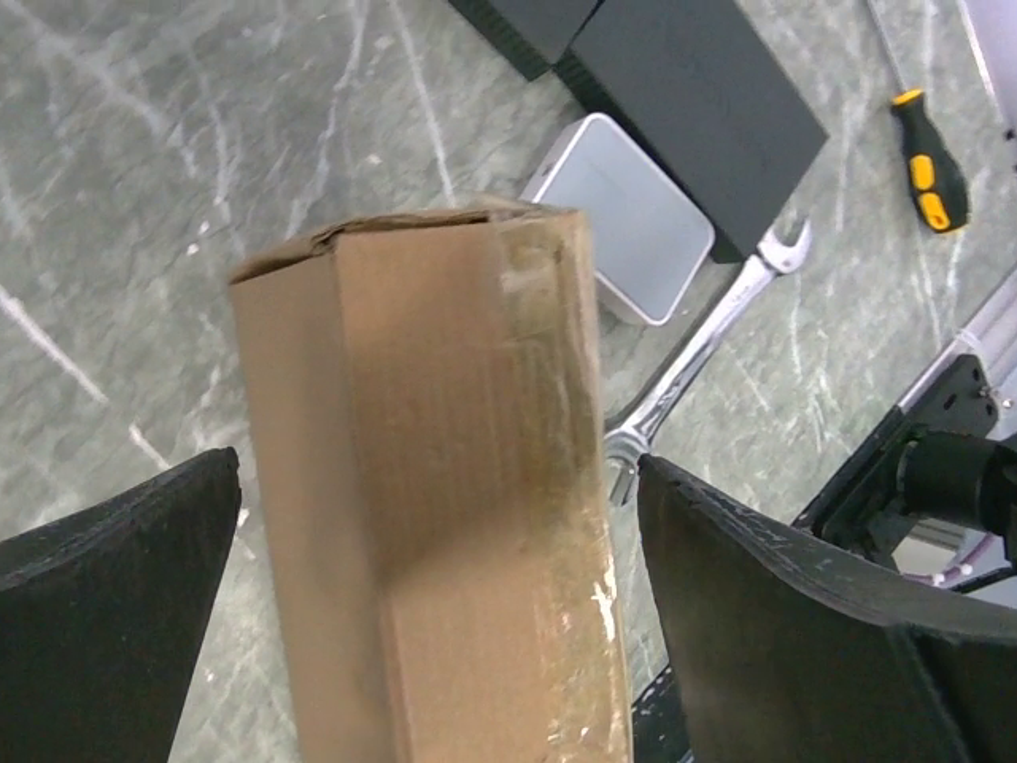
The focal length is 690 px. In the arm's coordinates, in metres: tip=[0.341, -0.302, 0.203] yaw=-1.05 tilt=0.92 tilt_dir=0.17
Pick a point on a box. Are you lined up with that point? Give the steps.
Box: pixel (669, 64)
Going straight down, the gripper lands at: (431, 464)
Error right in the image ≈ 0.191 m
Error up in the image ≈ 0.178 m
Image right, in the arm's axes = (cos(yaw), sin(yaw)) = (cos(-1.05), sin(-1.05)) = (0.498, -0.867)
Image up, in the arm's axes = (-sin(yaw), cos(yaw)) = (0.867, 0.498)
Move = error right × image right + error up × image up = 0.191 × (0.498, -0.867) + 0.178 × (0.867, 0.498) = (0.249, -0.077) m
Goal = tip + move = (0.341, -0.302) + (0.249, -0.077) = (0.590, -0.379) m
Length of the move = √(0.249² + (-0.077)²) = 0.261 m
Lined up (within 0.02 m)? 0.261 ≥ 0.02, so no
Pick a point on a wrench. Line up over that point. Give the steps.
Wrench: pixel (631, 428)
Going straight down, the gripper lands at: (431, 464)
Error right in the image ≈ 0.195 m
Error up in the image ≈ -0.017 m, after correcting for the viewing angle (in raw pixels, the point is above the landing spot)
Image right, in the arm's axes = (cos(yaw), sin(yaw)) = (cos(-1.05), sin(-1.05)) = (0.498, -0.867)
Image up, in the arm's axes = (-sin(yaw), cos(yaw)) = (0.867, 0.498)
Move = error right × image right + error up × image up = 0.195 × (0.498, -0.867) + (-0.017) × (0.867, 0.498) = (0.082, -0.178) m
Goal = tip + move = (0.341, -0.302) + (0.082, -0.178) = (0.423, -0.480) m
Length of the move = √(0.082² + (-0.178)²) = 0.196 m
Lined up before moving (within 0.02 m)? 0.196 ≥ 0.02, so no
